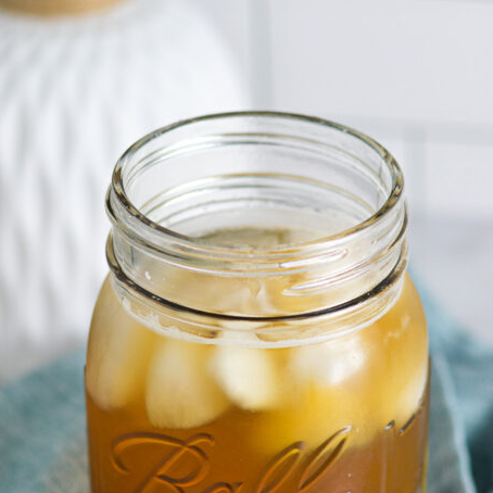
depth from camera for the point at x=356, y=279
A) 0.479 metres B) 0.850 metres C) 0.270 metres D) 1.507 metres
A

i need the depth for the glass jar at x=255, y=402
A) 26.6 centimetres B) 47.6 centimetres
B

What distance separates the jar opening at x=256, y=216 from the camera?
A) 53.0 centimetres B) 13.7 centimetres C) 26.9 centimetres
A

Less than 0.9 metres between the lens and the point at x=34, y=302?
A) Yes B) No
A

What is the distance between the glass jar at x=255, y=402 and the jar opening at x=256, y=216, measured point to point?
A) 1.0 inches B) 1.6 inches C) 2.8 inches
C

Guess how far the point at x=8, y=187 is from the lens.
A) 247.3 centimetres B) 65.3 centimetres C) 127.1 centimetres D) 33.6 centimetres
B

